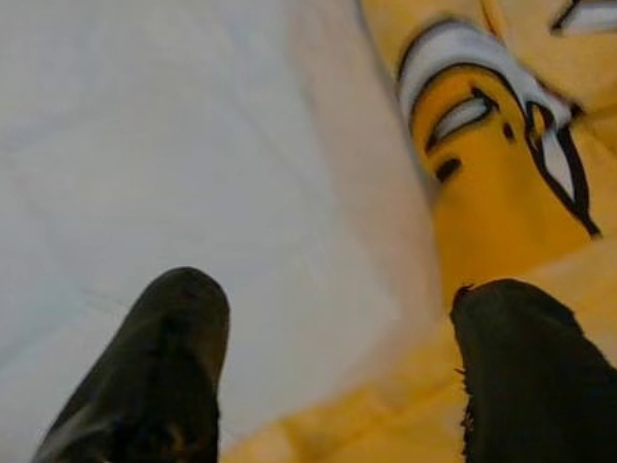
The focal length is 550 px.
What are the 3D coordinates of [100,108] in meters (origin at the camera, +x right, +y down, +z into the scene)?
(-0.103, -0.060, 0.270)

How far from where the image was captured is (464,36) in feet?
0.74

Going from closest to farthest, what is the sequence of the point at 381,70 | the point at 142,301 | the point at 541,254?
1. the point at 142,301
2. the point at 541,254
3. the point at 381,70

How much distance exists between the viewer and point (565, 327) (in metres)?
0.08

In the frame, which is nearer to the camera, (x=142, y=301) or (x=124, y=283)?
(x=142, y=301)

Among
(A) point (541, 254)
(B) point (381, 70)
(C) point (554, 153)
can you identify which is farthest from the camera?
(B) point (381, 70)

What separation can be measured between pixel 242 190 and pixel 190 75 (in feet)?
0.27

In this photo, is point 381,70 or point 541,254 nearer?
point 541,254

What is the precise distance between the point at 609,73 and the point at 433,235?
10.4cm

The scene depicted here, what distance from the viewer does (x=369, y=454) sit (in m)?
0.16

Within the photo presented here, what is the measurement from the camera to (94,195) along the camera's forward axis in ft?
0.79

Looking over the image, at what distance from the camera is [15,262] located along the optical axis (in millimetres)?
221

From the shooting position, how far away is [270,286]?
217mm

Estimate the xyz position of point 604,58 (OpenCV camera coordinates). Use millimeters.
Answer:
(129, -76, 244)

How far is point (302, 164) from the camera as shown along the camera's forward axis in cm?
25.3

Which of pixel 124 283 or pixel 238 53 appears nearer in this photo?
pixel 124 283

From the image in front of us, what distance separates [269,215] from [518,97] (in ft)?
0.36

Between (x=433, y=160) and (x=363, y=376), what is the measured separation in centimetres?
8.3

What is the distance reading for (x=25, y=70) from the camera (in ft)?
0.94

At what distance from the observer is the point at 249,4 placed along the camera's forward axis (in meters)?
0.33

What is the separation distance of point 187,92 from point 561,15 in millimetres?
191

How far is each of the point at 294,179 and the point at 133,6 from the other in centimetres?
16.2

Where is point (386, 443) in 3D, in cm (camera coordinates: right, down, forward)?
(2.3, 6.2, 16.0)
